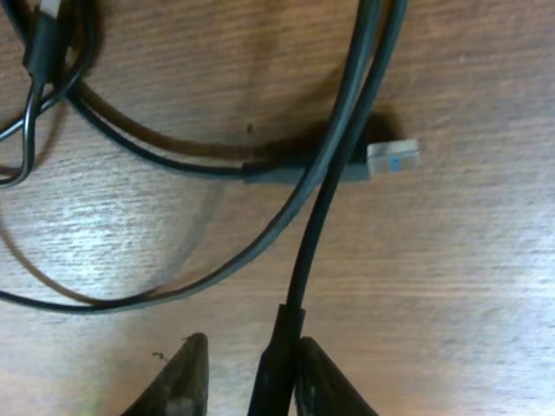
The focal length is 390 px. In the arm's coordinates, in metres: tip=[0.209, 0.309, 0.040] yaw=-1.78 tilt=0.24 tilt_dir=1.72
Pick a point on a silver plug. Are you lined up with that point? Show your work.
Silver plug: at (392, 154)
Spot straight below the gripper: (287, 241)
Error right in the image ≈ 0.028 m
Error up in the image ≈ 0.038 m
Image right, in the arm's axes = (cos(yaw), sin(yaw)) = (cos(-1.78), sin(-1.78)) = (-0.208, -0.978)
Image up, in the arm's axes = (-sin(yaw), cos(yaw)) = (0.978, -0.208)
Move = error right × image right + error up × image up = 0.028 × (-0.208, -0.978) + 0.038 × (0.978, -0.208) = (0.031, -0.035) m
Target = tip + move = (0.209, 0.309) + (0.031, -0.035) = (0.240, 0.274) m
Length of the move = √(0.031² + (-0.035)²) = 0.047 m
Lined up (within 0.02 m)? 0.047 ≥ 0.02, so no
